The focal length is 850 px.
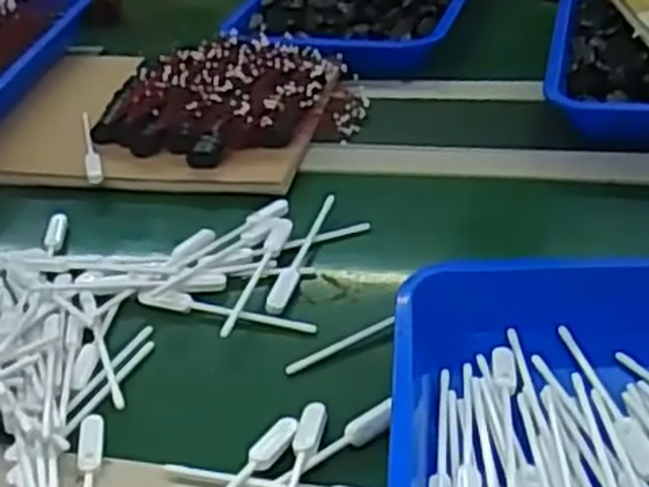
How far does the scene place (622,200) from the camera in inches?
27.75

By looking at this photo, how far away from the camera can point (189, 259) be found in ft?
2.227

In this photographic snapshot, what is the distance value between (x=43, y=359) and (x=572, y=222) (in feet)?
1.434

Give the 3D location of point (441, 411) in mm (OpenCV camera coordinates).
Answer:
(71, 102, 521)

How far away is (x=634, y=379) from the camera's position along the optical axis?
53.3 cm

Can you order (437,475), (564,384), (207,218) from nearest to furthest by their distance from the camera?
(437,475) < (564,384) < (207,218)

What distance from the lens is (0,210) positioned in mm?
794

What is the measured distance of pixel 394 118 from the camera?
2.821ft

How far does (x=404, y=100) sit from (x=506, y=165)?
0.162 metres

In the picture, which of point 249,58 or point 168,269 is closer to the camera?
point 168,269

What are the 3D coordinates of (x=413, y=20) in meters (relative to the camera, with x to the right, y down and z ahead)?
(0.101, -0.254, 0.970)

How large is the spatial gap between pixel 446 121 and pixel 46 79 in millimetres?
484

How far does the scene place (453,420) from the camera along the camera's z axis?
0.514 meters

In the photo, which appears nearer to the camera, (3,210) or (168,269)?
(168,269)

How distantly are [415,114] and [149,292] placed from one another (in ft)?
1.171

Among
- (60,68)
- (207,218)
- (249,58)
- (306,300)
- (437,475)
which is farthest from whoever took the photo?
(60,68)

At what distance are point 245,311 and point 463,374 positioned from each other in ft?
0.560

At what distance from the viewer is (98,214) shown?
2.587 ft

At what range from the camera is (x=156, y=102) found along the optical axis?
844mm

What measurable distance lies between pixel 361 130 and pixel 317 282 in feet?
0.769

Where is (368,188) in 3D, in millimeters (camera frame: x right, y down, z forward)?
(41, -51, 791)

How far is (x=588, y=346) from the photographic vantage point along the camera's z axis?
1.873ft

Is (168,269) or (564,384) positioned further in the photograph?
(168,269)
